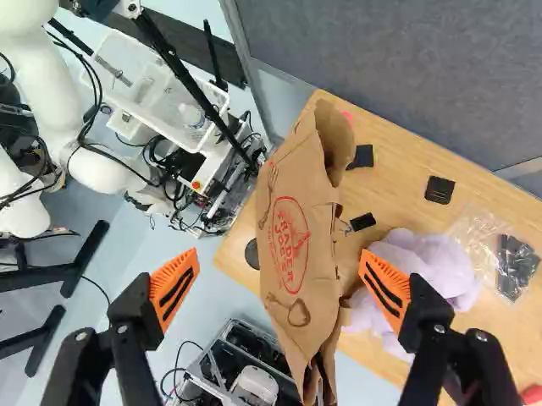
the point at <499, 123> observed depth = 42.7 centimeters
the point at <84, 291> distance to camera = 133.7 centimeters
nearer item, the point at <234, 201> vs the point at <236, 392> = The point at <236, 392>
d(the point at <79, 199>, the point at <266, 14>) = 169.8 centimeters
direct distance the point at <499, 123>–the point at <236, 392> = 111.0 centimeters
